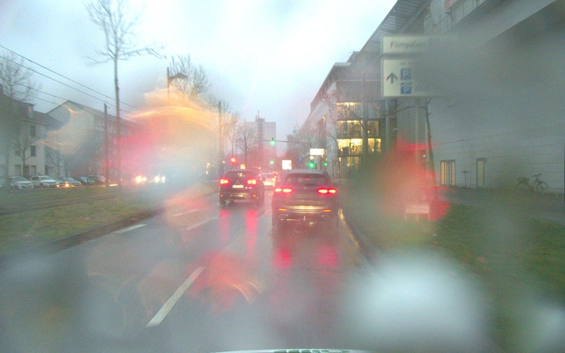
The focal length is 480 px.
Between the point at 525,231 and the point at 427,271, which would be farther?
the point at 525,231

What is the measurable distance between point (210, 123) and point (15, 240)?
35.1 metres

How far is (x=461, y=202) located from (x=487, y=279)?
43.1ft

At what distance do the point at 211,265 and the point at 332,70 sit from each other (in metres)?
6.44

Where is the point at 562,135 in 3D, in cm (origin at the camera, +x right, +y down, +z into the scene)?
(1408, -187, 2431)

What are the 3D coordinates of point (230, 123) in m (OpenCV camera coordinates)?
(-6.80, -5.65, 56.73)

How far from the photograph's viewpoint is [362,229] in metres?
12.1

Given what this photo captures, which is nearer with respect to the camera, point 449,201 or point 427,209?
point 427,209

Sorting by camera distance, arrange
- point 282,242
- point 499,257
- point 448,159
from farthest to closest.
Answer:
1. point 448,159
2. point 282,242
3. point 499,257

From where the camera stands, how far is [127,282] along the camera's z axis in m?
6.55

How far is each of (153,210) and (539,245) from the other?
12.8 m

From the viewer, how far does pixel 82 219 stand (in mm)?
13252

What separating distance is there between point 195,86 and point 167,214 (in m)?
13.2

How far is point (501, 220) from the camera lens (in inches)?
466

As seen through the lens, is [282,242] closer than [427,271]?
No

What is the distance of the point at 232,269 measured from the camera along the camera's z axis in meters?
7.51

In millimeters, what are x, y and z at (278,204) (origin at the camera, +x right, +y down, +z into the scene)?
(-219, 759, 12336)

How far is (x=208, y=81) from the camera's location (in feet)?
99.1

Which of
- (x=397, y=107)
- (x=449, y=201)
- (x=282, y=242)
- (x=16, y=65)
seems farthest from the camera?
(x=16, y=65)

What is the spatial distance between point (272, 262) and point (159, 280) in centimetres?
560

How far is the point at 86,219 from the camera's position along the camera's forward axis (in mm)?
13351

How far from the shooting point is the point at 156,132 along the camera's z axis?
6938cm

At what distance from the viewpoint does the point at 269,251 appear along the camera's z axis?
479 inches
